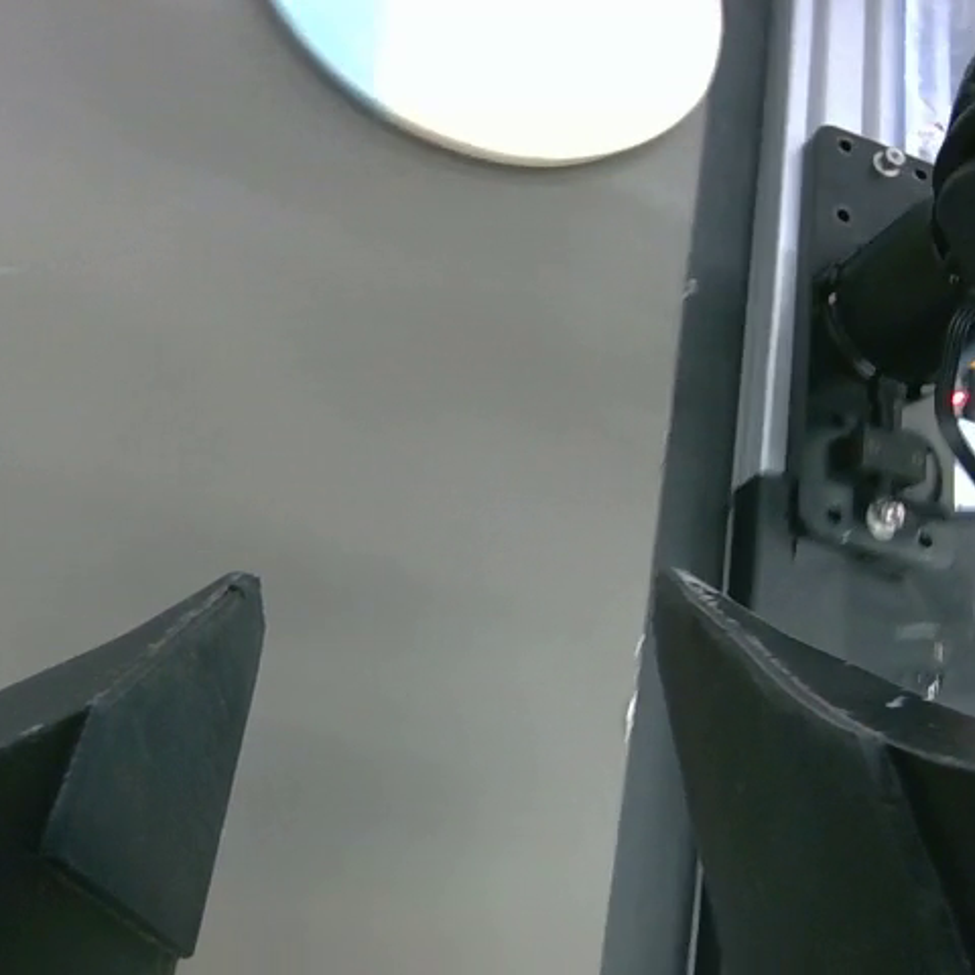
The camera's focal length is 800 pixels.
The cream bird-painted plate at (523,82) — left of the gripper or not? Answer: No
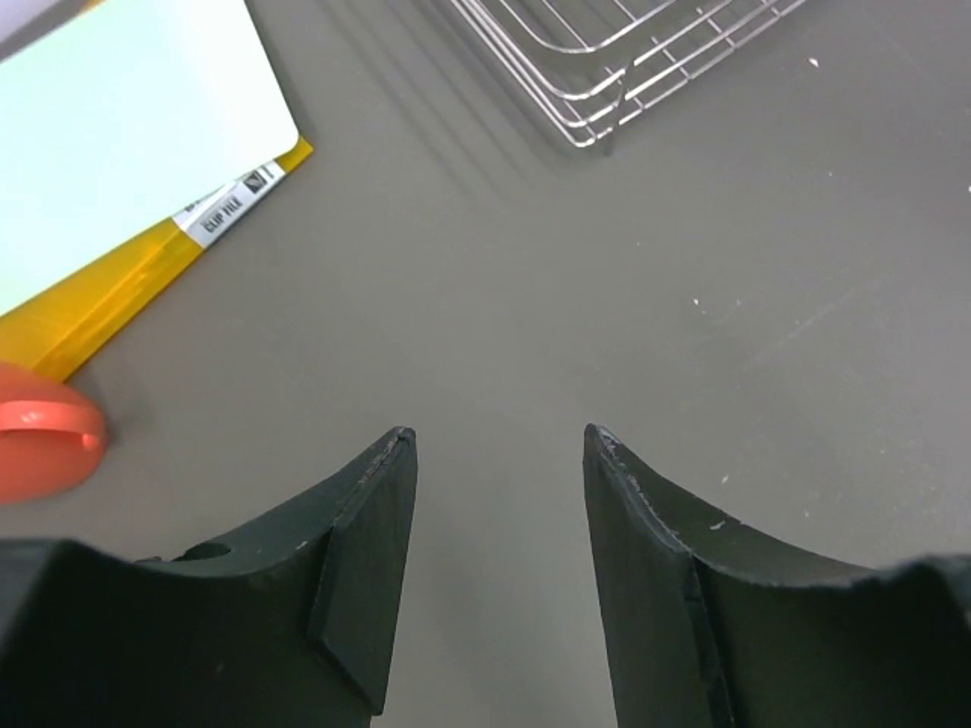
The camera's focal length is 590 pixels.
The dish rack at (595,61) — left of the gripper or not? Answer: No
